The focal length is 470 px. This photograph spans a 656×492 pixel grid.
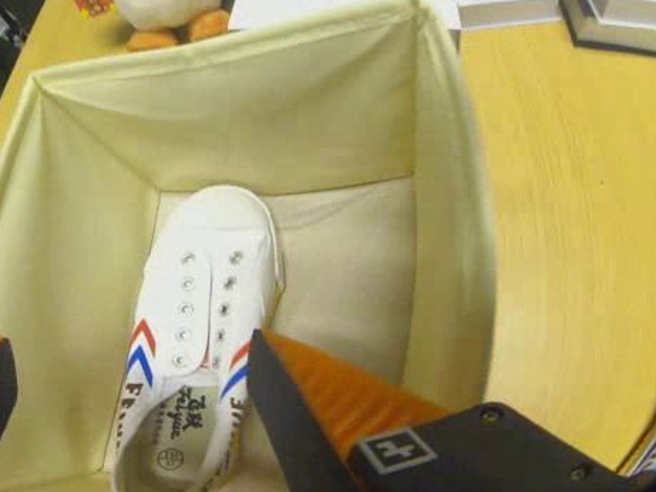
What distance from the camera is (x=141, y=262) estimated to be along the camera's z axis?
0.988ft

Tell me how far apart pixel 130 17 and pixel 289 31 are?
288 mm

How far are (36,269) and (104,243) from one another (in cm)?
6.3

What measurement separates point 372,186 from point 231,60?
0.153 meters

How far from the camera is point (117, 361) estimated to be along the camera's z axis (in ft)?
0.923

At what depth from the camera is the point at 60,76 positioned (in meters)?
0.186

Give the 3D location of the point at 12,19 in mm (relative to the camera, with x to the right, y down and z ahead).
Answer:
(-656, -572, 728)

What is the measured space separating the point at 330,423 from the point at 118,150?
0.230 meters

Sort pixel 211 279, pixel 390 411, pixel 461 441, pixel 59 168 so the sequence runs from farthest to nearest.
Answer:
1. pixel 211 279
2. pixel 59 168
3. pixel 390 411
4. pixel 461 441

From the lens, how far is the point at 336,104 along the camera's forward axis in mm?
225

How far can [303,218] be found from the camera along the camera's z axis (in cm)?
31.6

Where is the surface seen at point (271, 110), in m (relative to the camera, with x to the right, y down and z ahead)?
(-0.027, -0.078, 0.226)

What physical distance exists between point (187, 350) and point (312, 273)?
0.102 m

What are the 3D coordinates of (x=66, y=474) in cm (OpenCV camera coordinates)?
(-14.0, 17.7, 23.3)

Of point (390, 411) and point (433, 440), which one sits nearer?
point (433, 440)

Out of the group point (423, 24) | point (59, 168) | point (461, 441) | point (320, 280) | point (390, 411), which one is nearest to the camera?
point (461, 441)

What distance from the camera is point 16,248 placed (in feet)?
0.597

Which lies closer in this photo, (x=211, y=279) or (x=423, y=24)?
(x=423, y=24)

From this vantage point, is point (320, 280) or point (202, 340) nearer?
point (202, 340)

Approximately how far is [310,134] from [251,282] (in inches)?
3.82

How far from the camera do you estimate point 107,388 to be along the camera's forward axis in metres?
0.273

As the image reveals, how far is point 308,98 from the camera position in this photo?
0.716ft

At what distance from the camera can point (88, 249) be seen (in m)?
0.244
